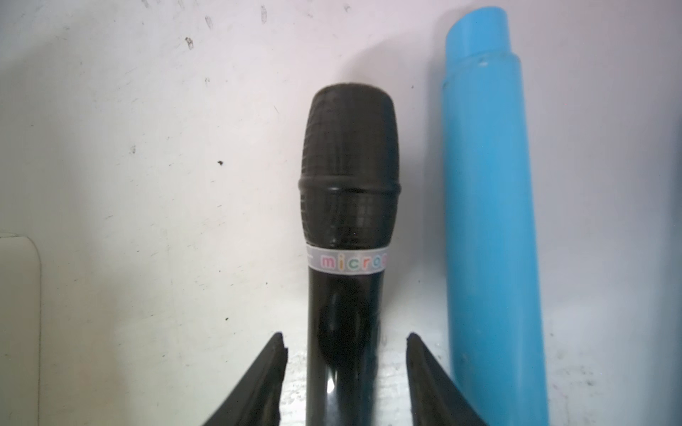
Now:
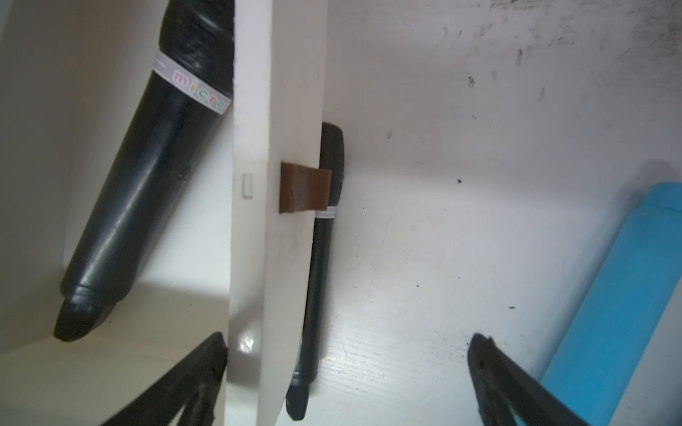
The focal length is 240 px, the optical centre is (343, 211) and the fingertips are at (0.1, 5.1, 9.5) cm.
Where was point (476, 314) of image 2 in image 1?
[303, 321]
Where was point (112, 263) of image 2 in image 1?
out of view
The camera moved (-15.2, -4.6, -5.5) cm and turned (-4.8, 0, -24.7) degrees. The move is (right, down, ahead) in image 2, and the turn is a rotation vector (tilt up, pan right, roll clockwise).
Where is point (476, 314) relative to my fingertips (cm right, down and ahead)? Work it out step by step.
In image 1: (303, 321)
Lens distortion: small
Corrected for the turn = (303, 321) rotated by (4.8, 0, 24.7) degrees = (267, 273)
Disparity in x = 267 - 476 = -209 px
Pixels from centre = 267 - 343 = -76 px
Depth = (focal length · move right - pixels from centre · move ahead) / disparity = (240 · (-15.2) - (-76) · (-5.5)) / (-209) = (-3648 - 418) / (-209) = -4066 / (-209) = 19.5 cm
Right of the camera ≈ 10.8 cm
Down from the camera ≈ 7.8 cm
From the fingertips = (right, down, depth) - fingertips = (10.8, 7.8, 19.5) - (0.1, 5.1, 9.5) = (10.7, 2.7, 10.0) cm
Between the fingers? no
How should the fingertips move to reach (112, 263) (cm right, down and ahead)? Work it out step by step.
In image 1: out of view, so can't triangulate
Estimated depth ≈ 20.5 cm
Right of the camera ≈ -19.8 cm
Down from the camera ≈ 4.2 cm
From the fingertips = (right, down, depth) - fingertips = (-19.8, 4.2, 20.5) - (0.1, 5.1, 9.5) = (-19.9, -0.9, 11.0) cm
Between the fingers? no
